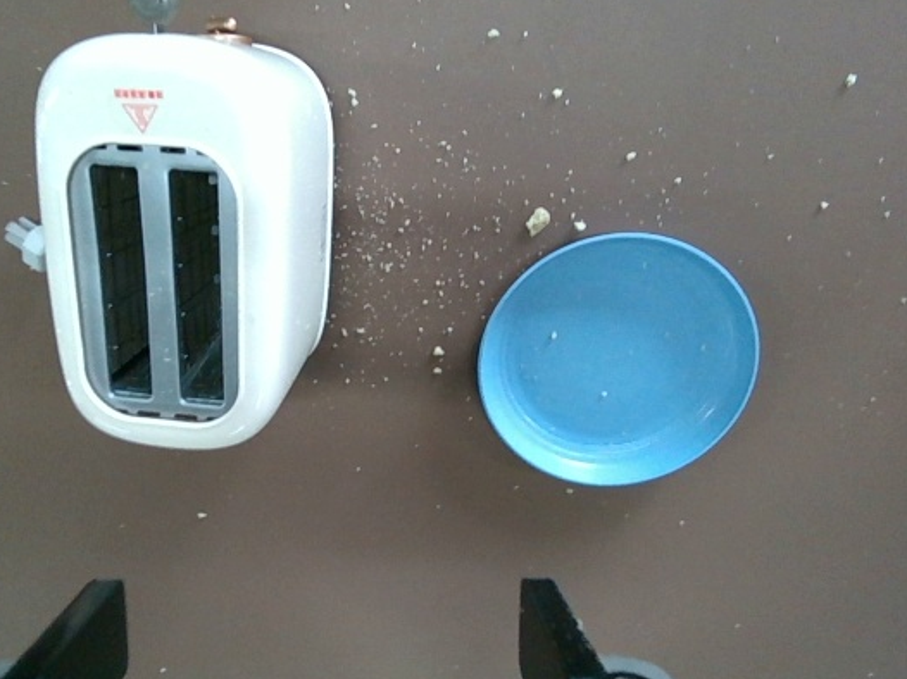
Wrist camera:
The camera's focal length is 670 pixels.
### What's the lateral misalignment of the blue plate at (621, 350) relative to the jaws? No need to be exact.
Right 20 cm

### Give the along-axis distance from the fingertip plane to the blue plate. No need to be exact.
About 34 cm

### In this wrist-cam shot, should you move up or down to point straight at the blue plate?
Up

